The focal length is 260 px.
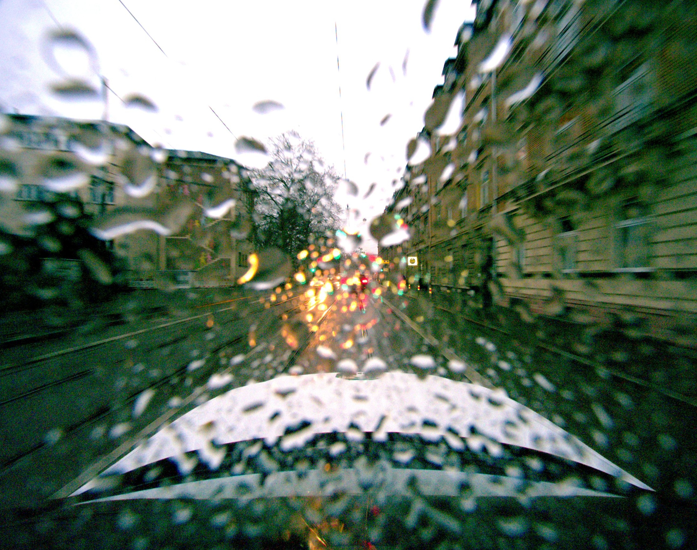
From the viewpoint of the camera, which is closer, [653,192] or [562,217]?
[653,192]

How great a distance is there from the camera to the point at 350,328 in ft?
25.0

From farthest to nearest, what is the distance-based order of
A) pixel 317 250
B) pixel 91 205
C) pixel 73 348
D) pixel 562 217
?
1. pixel 317 250
2. pixel 91 205
3. pixel 562 217
4. pixel 73 348

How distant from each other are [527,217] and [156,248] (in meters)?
28.3

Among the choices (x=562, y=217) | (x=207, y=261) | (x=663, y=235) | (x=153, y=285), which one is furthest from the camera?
(x=207, y=261)

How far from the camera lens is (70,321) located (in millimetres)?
8406

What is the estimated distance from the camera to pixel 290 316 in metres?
9.47

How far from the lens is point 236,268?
1168 inches

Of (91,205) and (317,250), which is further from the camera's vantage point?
(317,250)

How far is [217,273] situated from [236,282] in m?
2.85

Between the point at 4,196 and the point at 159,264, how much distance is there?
1168 cm

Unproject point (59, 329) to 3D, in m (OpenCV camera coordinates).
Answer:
(-8.25, 1.54, 7.32)

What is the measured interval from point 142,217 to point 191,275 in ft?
23.8

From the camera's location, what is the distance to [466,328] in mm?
7607

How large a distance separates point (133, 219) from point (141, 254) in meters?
3.45

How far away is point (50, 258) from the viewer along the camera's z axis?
1246 cm

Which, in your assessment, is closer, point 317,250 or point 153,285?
point 153,285

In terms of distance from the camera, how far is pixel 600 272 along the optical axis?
7.30m

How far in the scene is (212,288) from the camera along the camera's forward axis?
2621cm

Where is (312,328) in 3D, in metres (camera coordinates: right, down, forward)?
(-1.22, 1.59, 7.69)

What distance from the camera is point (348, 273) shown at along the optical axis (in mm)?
23235

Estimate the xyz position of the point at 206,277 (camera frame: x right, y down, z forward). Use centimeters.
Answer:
(-1455, 34, 2581)

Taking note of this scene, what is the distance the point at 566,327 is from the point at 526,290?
377cm
